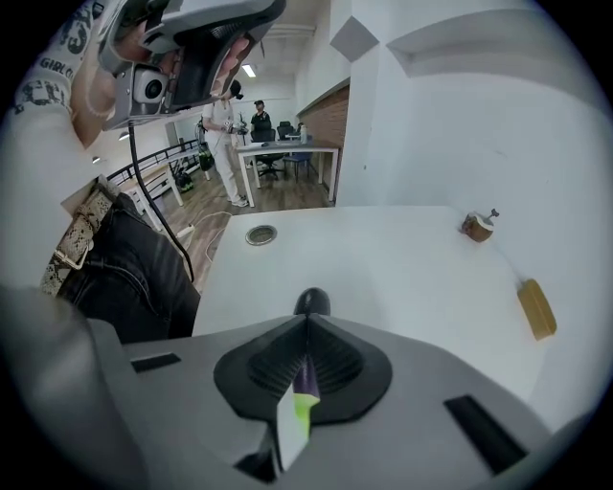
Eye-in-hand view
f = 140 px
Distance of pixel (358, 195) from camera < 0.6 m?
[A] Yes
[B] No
[B] No
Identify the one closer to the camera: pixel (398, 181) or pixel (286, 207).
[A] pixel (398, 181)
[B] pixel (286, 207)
[A] pixel (398, 181)
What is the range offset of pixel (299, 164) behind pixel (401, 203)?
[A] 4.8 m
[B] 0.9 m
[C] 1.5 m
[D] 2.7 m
[D] 2.7 m
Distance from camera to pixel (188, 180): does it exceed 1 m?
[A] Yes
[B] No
[A] Yes
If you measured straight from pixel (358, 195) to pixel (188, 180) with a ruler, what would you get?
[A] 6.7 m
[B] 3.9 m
[B] 3.9 m
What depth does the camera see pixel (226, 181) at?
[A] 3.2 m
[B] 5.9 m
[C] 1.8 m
[C] 1.8 m
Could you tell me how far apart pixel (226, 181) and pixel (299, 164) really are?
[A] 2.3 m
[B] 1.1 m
[A] 2.3 m
